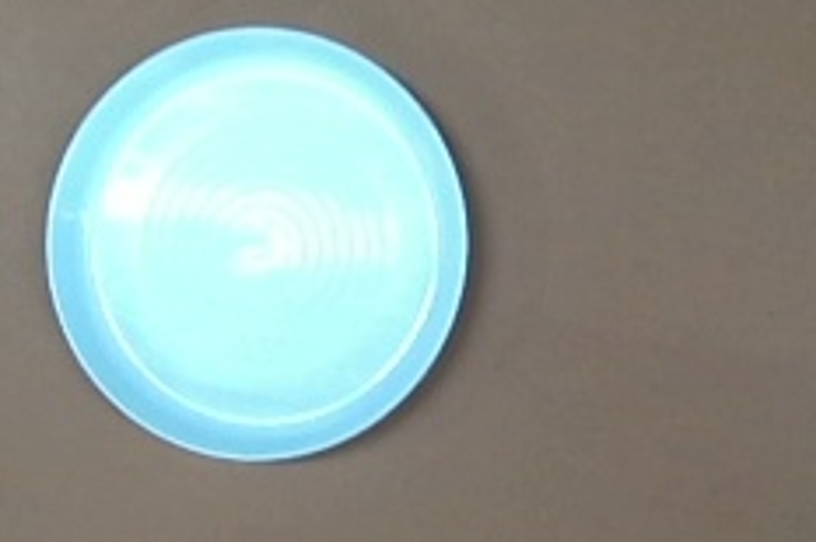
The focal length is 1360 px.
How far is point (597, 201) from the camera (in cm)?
58.2
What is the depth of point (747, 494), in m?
0.583
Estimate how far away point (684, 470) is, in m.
0.585
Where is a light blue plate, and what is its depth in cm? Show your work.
Location: (257, 246)
Endpoints: (257, 29), (257, 459)
Span in the image = 459 − 29 = 430 px
True span ≈ 18.5 cm
Depth = focal length × true span ÷ span in the image = 1360 × 18.5 ÷ 430 = 58.5 cm
